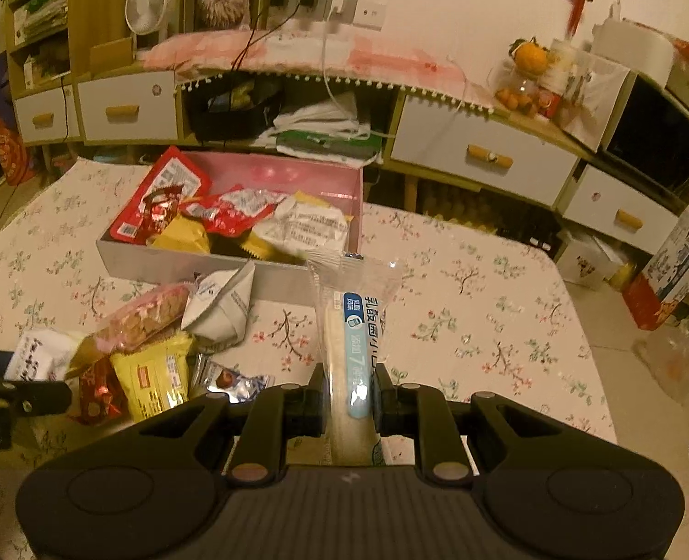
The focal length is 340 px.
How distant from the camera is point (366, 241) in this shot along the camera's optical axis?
37.3 cm

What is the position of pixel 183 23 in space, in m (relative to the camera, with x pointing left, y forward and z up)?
(0.481, 0.715, 0.772)

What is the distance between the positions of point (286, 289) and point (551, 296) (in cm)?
31.3

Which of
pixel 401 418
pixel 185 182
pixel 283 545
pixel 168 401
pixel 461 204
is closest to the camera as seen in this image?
pixel 283 545

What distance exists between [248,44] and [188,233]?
2.035 feet

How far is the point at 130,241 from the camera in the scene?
0.275m

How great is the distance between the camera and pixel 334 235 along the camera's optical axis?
26.3 centimetres

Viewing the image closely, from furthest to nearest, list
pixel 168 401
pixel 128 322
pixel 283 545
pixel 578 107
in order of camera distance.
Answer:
1. pixel 578 107
2. pixel 128 322
3. pixel 168 401
4. pixel 283 545

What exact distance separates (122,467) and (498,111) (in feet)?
2.688

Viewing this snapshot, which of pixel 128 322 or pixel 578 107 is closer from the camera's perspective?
pixel 128 322

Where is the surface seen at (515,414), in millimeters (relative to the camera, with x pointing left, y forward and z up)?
(-44, 76, -35)

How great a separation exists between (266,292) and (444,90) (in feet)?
2.031

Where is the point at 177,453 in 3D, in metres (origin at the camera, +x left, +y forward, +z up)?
(0.034, 0.056, -0.035)

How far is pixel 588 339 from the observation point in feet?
2.451

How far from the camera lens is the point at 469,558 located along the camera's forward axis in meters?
0.033

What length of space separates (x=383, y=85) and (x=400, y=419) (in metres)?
0.720

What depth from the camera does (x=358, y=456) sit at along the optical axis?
0.109 metres

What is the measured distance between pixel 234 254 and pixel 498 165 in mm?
682

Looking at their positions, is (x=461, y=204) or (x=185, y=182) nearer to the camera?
(x=185, y=182)

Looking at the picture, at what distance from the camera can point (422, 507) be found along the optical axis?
0.045m

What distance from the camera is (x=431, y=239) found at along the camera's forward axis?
39.7cm

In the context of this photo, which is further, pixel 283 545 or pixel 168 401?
pixel 168 401

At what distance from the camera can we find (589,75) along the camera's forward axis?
607 mm
